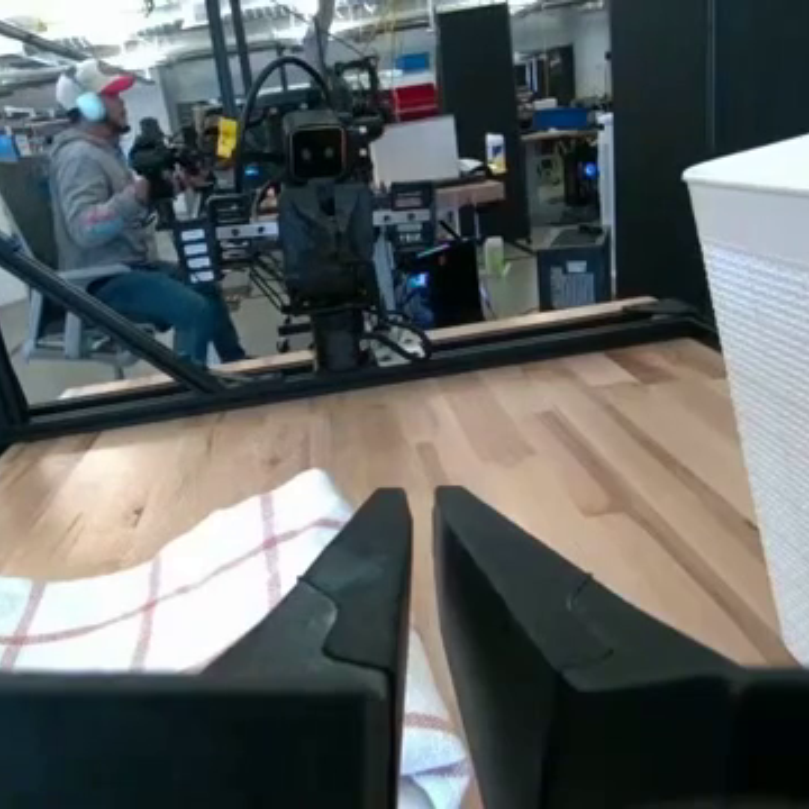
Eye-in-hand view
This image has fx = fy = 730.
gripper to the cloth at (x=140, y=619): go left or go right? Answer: Left.
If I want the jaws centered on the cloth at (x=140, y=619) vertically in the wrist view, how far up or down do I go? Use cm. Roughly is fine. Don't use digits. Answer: Fifteen centimetres down.
